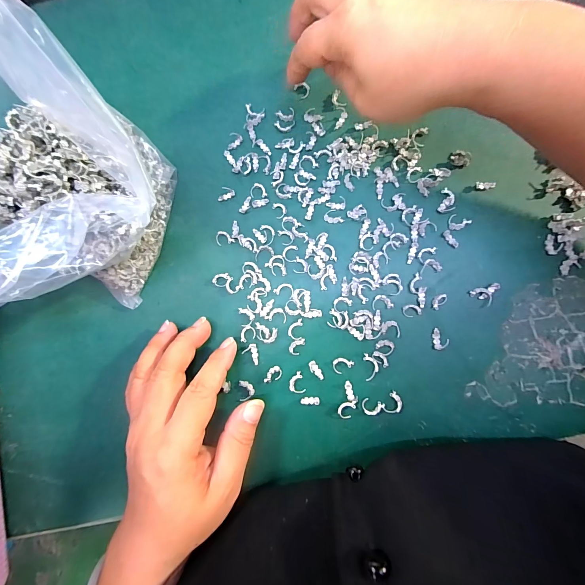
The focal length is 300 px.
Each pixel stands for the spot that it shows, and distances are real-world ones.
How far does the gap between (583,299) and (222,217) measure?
10.50 inches

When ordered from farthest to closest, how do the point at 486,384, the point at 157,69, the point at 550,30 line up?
the point at 157,69
the point at 486,384
the point at 550,30

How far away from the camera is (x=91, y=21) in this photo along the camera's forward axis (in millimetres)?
258

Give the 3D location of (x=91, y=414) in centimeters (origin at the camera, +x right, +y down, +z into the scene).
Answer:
(-15.7, 9.4, 23.2)

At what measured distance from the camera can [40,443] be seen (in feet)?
0.768

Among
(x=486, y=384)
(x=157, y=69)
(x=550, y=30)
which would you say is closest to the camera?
(x=550, y=30)

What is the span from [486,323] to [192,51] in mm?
326

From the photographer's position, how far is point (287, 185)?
9.20 inches

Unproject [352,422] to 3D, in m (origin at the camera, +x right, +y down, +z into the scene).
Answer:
(0.042, 0.092, 0.222)

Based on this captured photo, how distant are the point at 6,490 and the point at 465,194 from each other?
418 mm

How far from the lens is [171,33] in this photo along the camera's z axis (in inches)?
9.93

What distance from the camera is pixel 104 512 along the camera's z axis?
9.11 inches

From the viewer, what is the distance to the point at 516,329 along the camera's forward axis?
220 mm

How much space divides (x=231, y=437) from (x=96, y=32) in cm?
36.7

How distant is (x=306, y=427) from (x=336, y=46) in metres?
0.243

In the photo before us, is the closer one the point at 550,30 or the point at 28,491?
the point at 550,30

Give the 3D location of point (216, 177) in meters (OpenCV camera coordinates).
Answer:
(-0.063, -0.095, 0.240)

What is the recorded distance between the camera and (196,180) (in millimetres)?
242

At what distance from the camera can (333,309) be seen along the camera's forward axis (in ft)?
0.741

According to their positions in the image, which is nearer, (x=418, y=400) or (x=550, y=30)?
(x=550, y=30)

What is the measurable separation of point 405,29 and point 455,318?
7.00 inches

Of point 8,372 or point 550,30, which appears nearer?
point 550,30

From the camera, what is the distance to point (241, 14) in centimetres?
24.8
